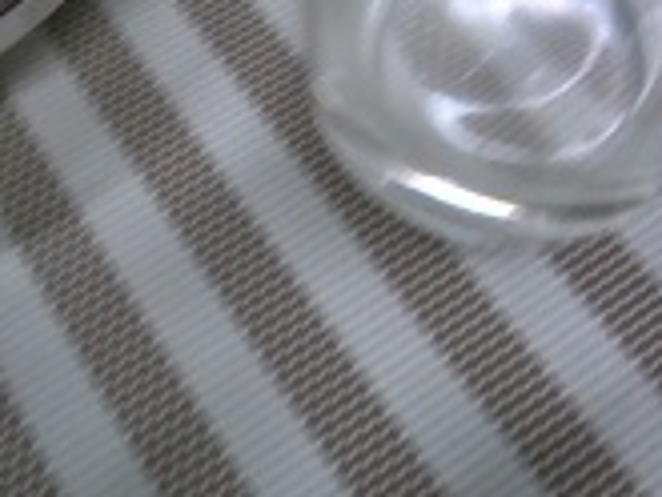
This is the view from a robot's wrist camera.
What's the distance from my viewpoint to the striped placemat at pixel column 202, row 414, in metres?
Approximately 0.127 metres.
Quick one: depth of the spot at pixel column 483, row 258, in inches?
Approximately 5.4 inches.
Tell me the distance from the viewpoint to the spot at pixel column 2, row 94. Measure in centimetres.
Approximately 14.7 centimetres.
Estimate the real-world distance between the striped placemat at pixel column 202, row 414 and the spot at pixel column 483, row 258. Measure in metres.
Approximately 0.049 metres.
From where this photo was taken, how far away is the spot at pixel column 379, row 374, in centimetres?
Approximately 13.1 centimetres.
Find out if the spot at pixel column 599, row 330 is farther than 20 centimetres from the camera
No.
